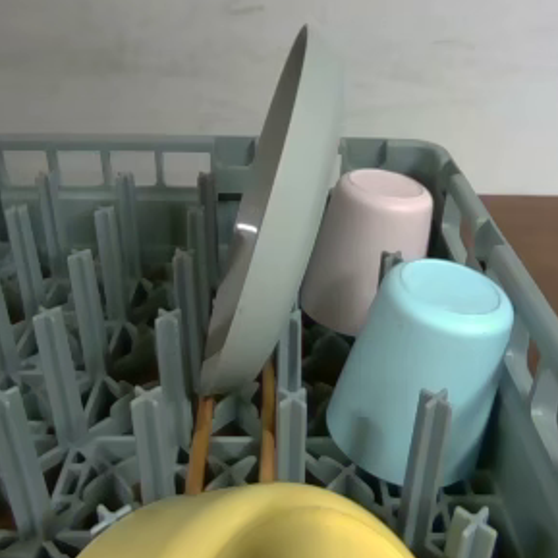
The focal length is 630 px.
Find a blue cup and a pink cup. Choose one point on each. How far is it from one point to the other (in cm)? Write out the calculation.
Blue cup: at (433, 338), depth ≈ 24.9 cm
Pink cup: at (377, 215), depth ≈ 34.5 cm
Gap across the image ≈ 5.8 cm
Depth gap = 34.5 − 24.9 = 9.6 cm
Straight-line distance = √(gap across the image² + depth gap²) = √(5.8² + 9.6²) = 11.2 cm
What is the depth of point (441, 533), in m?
0.266
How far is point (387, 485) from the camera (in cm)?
28.8
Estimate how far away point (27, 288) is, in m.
0.384
